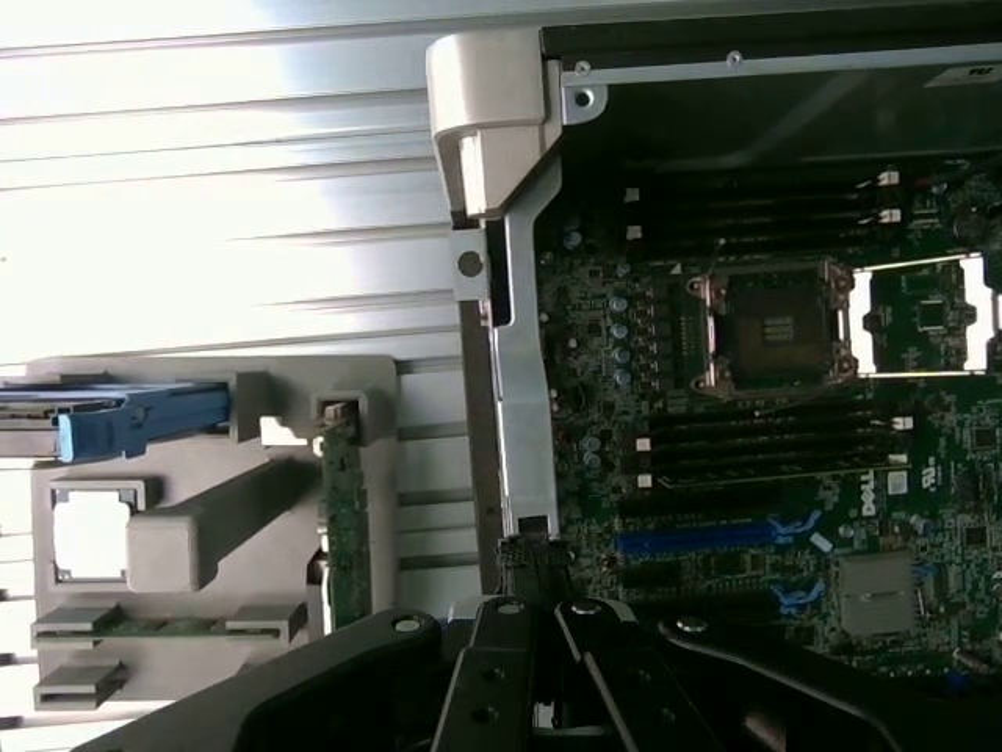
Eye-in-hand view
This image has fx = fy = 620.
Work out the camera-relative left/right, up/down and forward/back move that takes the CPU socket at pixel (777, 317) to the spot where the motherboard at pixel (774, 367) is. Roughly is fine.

0 centimeters to the left, 3 centimeters down, 0 centimeters forward

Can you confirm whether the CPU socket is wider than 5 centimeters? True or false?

true

